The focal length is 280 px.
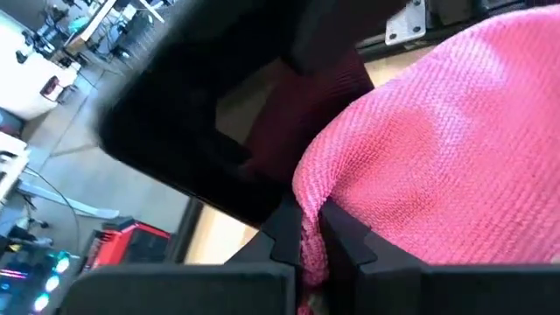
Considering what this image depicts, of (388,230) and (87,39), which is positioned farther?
(87,39)

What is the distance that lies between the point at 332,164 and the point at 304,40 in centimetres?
4.2

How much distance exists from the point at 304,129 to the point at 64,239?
3.142 meters

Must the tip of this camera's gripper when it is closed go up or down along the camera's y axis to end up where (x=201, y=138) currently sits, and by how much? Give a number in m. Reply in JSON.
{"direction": "up", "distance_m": 0.025}

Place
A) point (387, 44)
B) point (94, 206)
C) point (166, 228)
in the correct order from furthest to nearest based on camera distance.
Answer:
point (94, 206)
point (166, 228)
point (387, 44)

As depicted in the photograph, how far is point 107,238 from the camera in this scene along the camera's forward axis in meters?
1.386

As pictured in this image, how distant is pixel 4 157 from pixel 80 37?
4.875 feet

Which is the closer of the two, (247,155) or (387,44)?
(247,155)

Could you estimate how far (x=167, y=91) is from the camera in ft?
0.211

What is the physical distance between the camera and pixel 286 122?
0.293 feet

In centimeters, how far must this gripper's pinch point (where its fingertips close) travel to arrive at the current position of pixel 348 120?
3.7

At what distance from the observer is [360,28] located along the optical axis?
0.253 feet

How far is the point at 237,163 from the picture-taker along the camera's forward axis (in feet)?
0.281

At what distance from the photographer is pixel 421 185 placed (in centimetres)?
11.3

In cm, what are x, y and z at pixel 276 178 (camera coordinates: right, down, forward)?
(-0.2, 0.6, 9.6)

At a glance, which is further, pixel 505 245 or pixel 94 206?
pixel 94 206

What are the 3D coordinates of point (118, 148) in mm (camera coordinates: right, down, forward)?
(-37, -3, 63)

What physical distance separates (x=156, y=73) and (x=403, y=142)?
94 millimetres

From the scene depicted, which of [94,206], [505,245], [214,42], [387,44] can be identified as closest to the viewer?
[214,42]

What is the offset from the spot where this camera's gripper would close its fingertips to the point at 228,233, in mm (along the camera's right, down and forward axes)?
(-85, 84, 290)

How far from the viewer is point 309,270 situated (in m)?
0.079

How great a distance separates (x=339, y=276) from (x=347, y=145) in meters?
0.048

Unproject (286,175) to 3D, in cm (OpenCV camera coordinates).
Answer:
(0.2, 0.5, 9.9)

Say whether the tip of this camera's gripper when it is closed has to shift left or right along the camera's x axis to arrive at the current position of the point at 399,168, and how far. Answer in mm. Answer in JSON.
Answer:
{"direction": "right", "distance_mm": 37}

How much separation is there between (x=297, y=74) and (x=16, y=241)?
261.2 cm

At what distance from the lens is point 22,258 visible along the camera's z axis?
6.291 ft

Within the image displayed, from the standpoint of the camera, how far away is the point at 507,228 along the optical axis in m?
0.106
